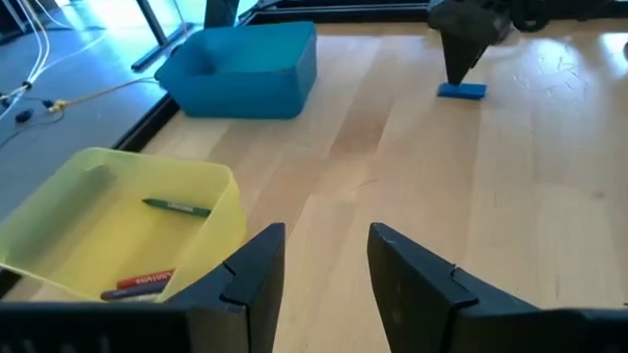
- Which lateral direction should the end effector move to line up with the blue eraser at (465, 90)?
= right
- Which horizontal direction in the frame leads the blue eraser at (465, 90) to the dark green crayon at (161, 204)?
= left
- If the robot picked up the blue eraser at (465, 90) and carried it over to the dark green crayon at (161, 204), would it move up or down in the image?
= down
